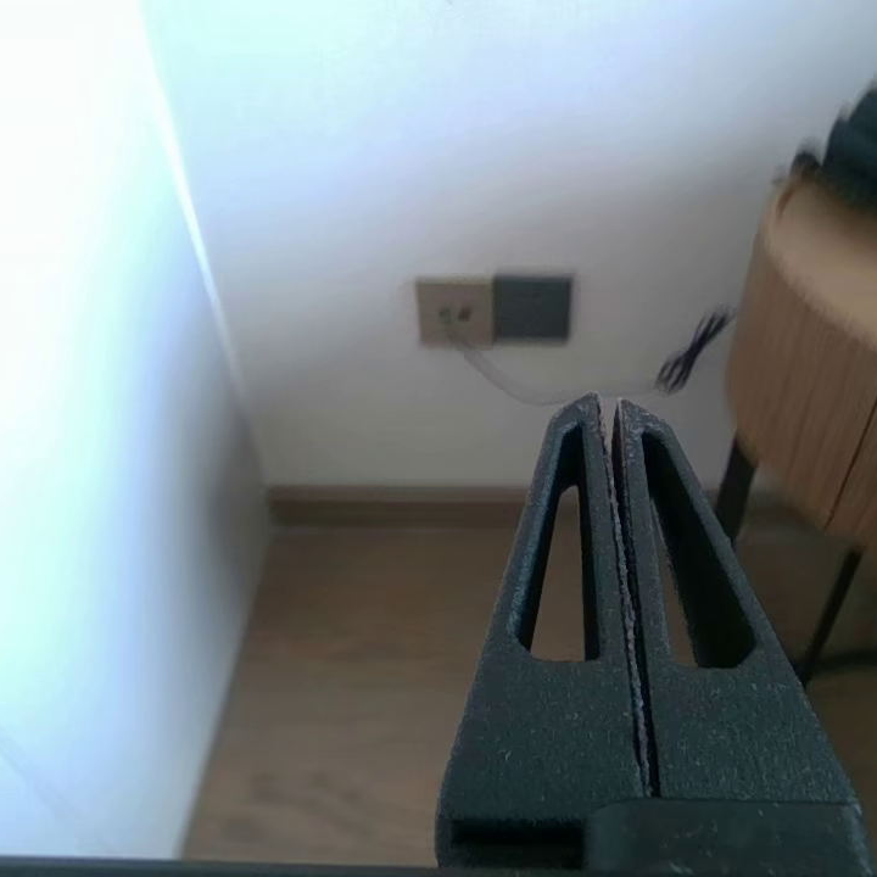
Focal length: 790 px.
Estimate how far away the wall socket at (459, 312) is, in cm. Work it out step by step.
Physical span ≈ 8.9 cm
Edges: (418, 312), (493, 312)
Span in the image = 493 - 418 = 75 px
Distance from the camera = focal length * physical span / span in the image = 790 * 8.9 / 75 = 93.7 cm
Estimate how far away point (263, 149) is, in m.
0.798
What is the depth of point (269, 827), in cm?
86.0
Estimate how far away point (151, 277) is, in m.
0.762
